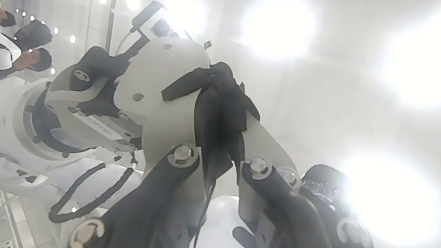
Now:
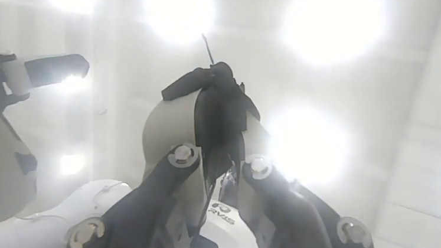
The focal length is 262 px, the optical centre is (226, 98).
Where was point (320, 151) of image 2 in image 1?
[411, 209]
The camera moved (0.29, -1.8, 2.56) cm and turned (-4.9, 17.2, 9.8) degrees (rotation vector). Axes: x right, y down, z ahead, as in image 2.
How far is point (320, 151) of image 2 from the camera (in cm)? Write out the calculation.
Same point in image 1: (411, 209)
Lens distortion: small
Corrected for the turn = (411, 209) rotated by (4.9, -17.2, -9.8) degrees = (320, 148)
Shift in y = 148 - 151 = -3 px, too small to triangulate
Depth by eye ≈ 232.6 cm
